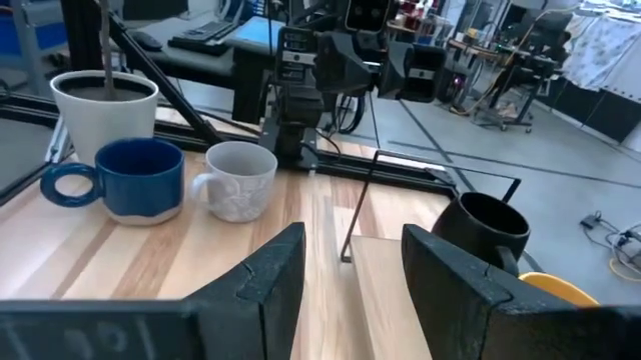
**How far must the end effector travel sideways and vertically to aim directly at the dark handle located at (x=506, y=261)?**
Translate 18.4 cm to the right and 14.7 cm down.

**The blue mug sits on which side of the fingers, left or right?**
left

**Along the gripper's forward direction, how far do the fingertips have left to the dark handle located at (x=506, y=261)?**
Roughly 19.9 cm.

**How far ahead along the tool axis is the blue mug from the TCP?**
29.9 cm from the fingertips.

